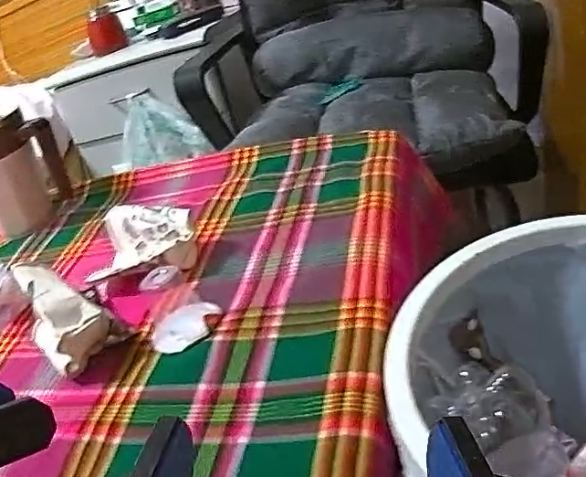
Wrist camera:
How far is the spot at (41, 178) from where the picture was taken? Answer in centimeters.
58.0 cm
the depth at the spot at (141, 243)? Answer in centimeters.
43.6 cm
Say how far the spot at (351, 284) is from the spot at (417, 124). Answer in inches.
16.1 in
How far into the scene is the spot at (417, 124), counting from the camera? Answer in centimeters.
69.6 cm
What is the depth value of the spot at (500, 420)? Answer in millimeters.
232 mm
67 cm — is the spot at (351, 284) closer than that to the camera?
yes
